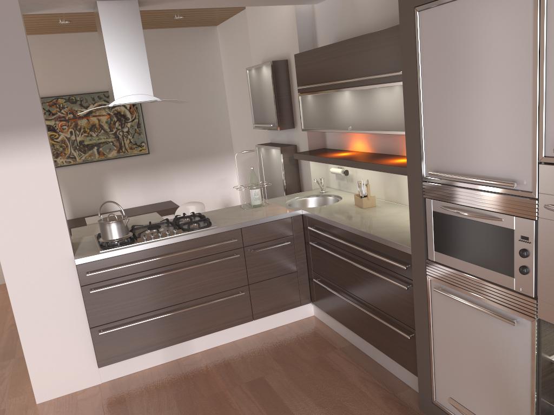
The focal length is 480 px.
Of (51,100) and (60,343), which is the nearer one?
(60,343)

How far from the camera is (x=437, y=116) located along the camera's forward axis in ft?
6.82

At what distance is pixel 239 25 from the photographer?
542 centimetres

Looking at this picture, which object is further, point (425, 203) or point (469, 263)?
point (425, 203)

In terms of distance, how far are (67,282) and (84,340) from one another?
0.41 meters

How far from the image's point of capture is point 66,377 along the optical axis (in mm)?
3131

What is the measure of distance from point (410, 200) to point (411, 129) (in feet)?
1.14

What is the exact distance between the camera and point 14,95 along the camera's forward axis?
9.05 ft

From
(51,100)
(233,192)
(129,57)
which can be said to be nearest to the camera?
(129,57)

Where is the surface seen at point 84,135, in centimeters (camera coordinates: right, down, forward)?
(-227, -84, 564)

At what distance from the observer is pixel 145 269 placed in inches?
124

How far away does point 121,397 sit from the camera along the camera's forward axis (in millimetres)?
3047

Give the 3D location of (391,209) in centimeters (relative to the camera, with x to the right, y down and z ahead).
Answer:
(78, 2, 328)

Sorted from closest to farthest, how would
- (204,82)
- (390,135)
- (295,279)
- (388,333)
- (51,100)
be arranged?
(388,333) < (390,135) < (295,279) < (51,100) < (204,82)

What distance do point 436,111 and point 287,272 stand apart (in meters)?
1.88

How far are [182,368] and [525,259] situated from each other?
7.77 feet

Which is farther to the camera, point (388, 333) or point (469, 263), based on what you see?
point (388, 333)

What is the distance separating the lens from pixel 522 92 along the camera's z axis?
1685 mm

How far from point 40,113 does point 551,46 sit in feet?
8.57

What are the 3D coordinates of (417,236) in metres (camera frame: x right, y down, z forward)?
(0.69, 0.14, 2.35)

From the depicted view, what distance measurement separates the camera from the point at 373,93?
2.93m

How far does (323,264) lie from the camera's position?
3.43m

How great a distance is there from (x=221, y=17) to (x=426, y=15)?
3940mm
